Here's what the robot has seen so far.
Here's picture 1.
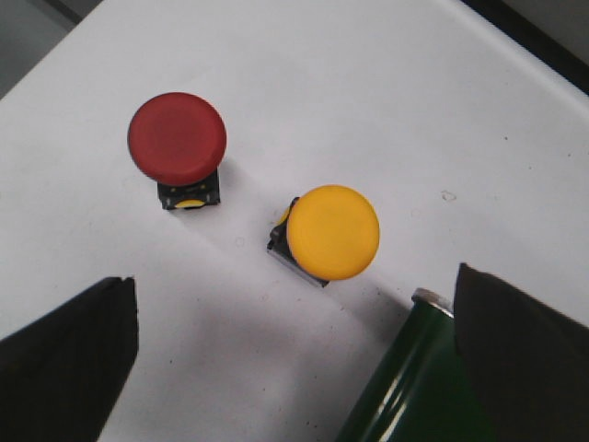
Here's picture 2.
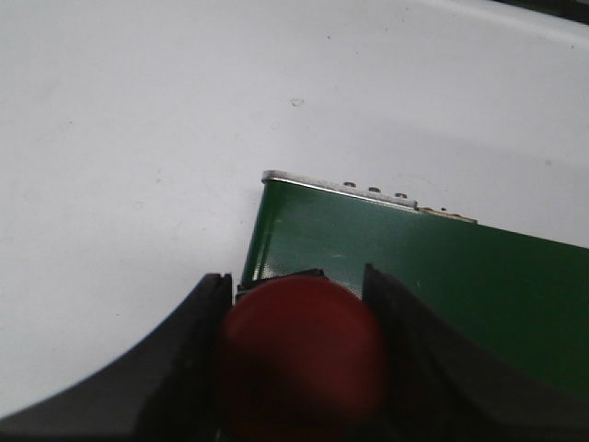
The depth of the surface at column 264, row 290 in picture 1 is 247 mm.
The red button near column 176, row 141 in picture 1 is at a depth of 181 mm.
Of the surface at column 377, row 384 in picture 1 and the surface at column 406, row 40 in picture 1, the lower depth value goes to the surface at column 377, row 384 in picture 1.
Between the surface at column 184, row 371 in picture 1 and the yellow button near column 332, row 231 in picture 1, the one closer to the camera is the yellow button near column 332, row 231 in picture 1.
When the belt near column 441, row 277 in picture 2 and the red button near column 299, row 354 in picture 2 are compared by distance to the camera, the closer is the red button.
